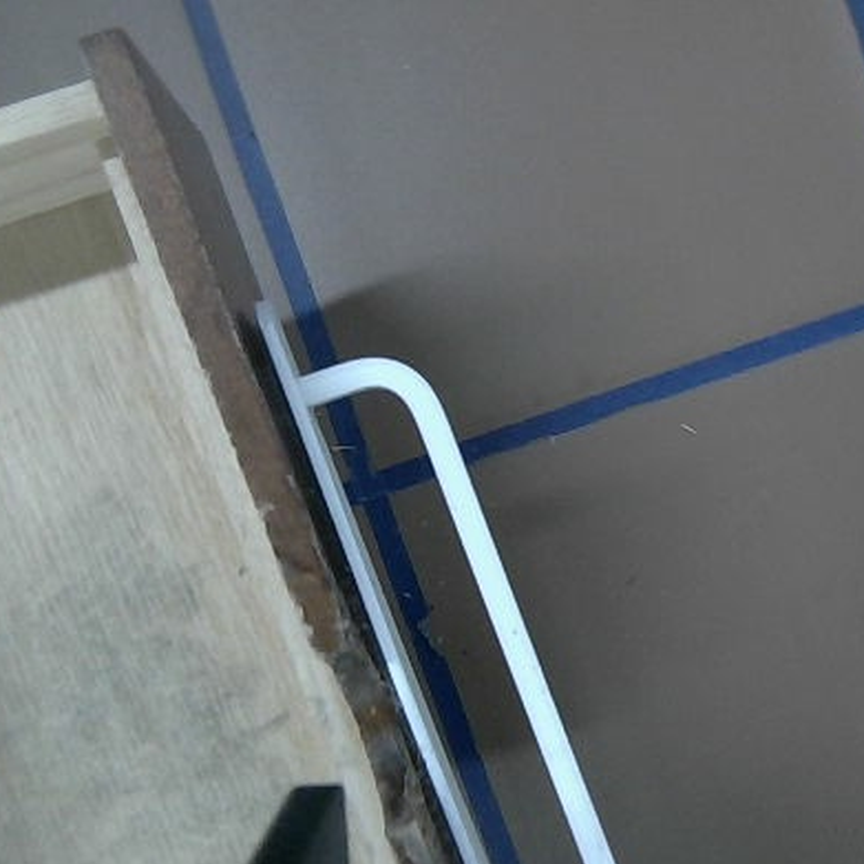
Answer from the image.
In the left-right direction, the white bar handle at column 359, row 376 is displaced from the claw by 2.6 in to the left.
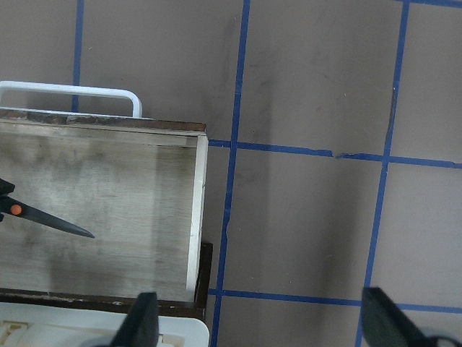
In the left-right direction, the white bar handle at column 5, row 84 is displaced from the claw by 10.4 in to the left.
